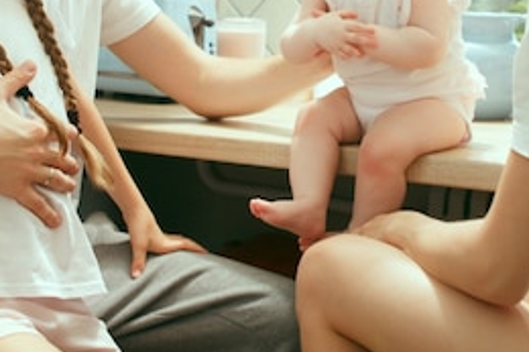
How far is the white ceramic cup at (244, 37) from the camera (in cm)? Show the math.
Endpoints: (216, 37), (266, 37)
Actual size ≈ 10.6 cm
Apparent size = 266 - 216 = 50 px
Focal length ≈ 980 px
Depth = focal length × actual size / apparent size = 980 × 10.6 / 50 = 207.8 cm
